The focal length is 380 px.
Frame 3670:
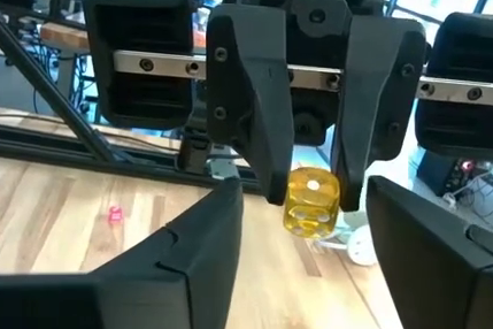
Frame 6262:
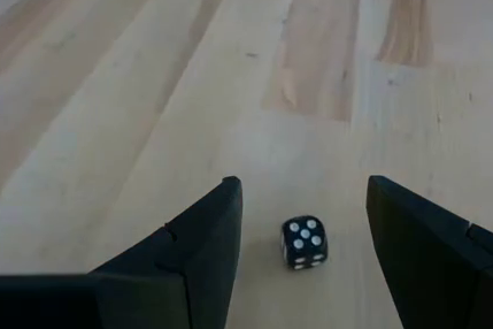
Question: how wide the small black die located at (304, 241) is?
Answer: 0.014 meters

